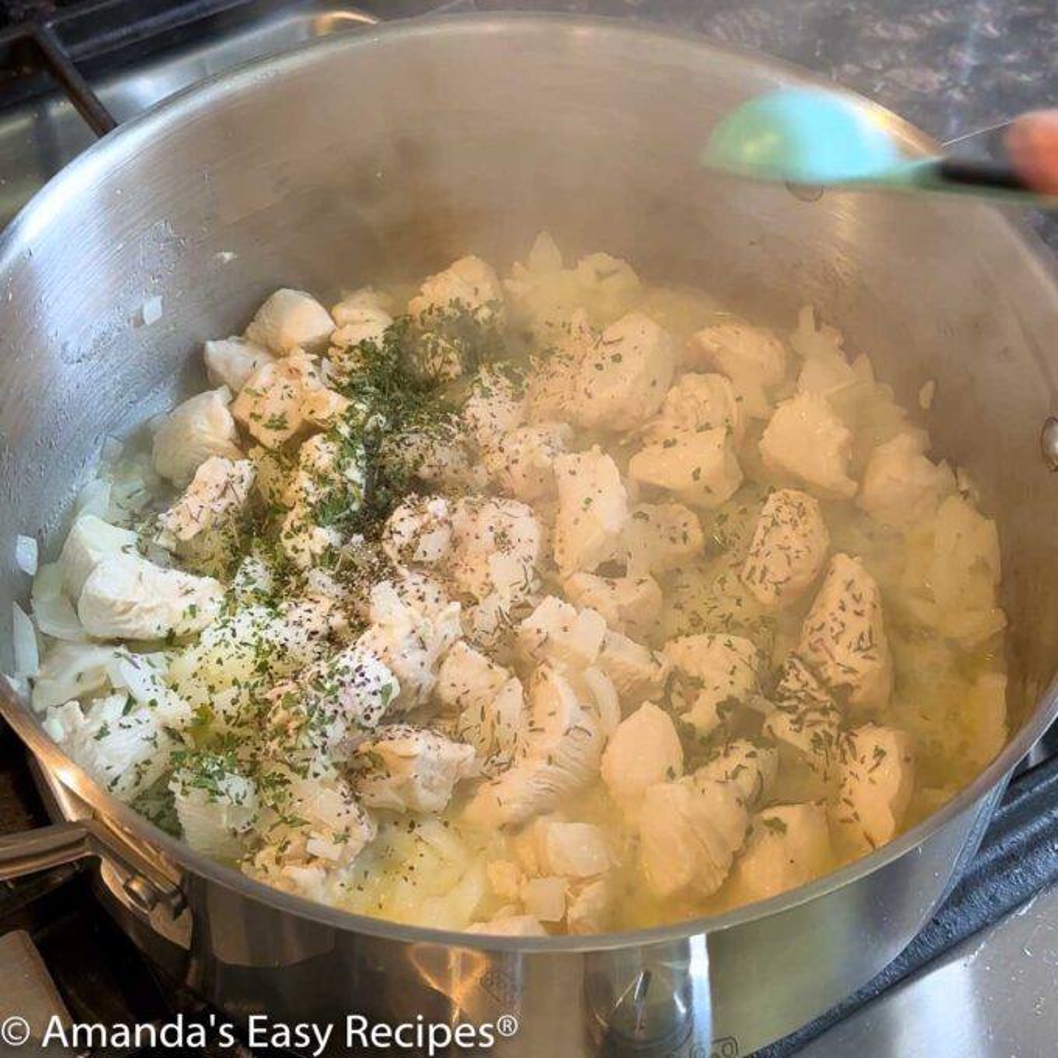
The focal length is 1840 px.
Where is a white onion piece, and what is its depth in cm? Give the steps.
Location: (24, 643)
Edges: (16, 602), (28, 676)
Size in pixels = √((28 - 16)² + (676 - 602)²) = 75 px
Real size ≈ 1.9 cm
Depth = focal length · real size / size in pixels = 1840 · 1.9 / 75 = 46.6 cm
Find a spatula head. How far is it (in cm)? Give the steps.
Location: (803, 139)
Edges: (710, 139), (898, 142)
Size in pixels = √((898 - 710)² + (142 - 139)²) = 188 px
Real size ≈ 5.0 cm
Depth = focal length · real size / size in pixels = 1840 · 5.0 / 188 = 48.9 cm
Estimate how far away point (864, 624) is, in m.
0.480
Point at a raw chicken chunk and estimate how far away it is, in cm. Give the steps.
Location: (543, 756)
Edges: (495, 826), (578, 700)
Size in pixels = √((578 - 495)² + (826 - 700)²) = 151 px
Real size ≈ 3.7 cm
Depth = focal length · real size / size in pixels = 1840 · 3.7 / 151 = 45.1 cm
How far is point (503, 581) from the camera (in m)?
0.497
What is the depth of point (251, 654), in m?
0.481
